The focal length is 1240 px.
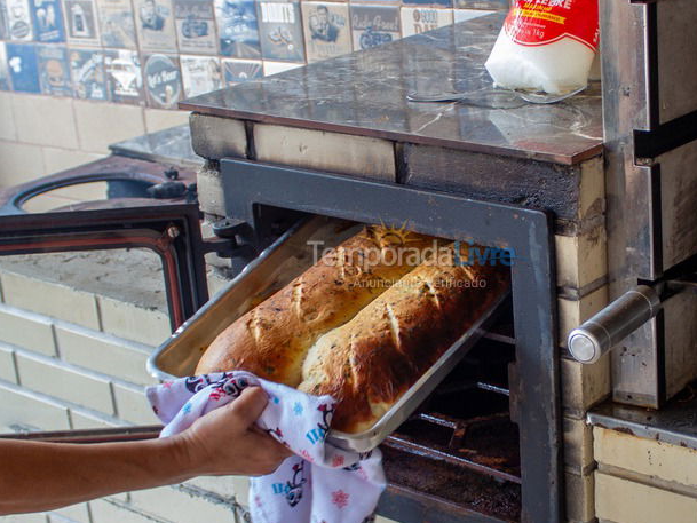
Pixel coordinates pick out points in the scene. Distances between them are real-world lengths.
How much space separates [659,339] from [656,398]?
0.08 m

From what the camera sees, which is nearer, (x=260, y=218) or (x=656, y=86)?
(x=656, y=86)

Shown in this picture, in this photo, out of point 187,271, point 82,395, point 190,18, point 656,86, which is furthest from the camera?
point 190,18

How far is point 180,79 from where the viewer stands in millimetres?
3394

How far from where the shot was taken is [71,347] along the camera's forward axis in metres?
2.30

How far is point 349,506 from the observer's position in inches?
63.7

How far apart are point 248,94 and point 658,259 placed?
27.4 inches

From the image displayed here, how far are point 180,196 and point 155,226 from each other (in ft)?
2.57

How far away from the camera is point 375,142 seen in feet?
5.46

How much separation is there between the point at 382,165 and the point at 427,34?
0.64 meters

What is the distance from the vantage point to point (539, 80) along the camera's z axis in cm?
172

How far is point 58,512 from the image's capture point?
2.46 m

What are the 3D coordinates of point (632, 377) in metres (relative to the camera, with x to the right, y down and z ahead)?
(0.37, 0.15, 1.60)

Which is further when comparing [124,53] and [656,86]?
[124,53]

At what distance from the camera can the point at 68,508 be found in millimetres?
2514

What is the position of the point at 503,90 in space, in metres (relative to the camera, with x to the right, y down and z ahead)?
(0.22, -0.24, 1.77)

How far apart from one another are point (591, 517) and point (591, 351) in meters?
0.37

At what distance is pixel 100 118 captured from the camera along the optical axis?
3625mm

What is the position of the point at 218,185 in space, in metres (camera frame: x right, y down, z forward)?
(-0.20, -0.11, 1.91)

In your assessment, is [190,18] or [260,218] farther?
[190,18]

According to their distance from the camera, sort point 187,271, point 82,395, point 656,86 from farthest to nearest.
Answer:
point 82,395 → point 187,271 → point 656,86

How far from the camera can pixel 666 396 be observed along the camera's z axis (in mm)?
1610

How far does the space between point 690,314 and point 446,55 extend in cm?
65
